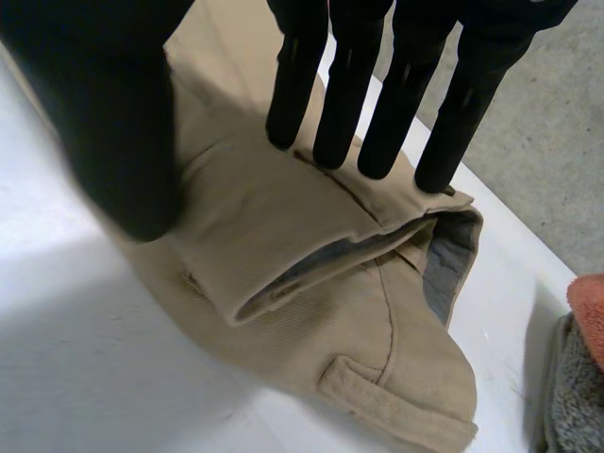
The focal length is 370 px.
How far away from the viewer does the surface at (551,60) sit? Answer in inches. That's 19.2 inches.
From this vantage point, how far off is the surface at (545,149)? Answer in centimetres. I'd say 51.4 centimetres.
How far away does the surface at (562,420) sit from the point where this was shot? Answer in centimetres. Somewhere near 18.8 centimetres.
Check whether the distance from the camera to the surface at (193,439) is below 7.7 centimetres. nope
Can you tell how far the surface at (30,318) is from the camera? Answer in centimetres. Around 11.1 centimetres.
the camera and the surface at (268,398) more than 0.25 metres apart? nope
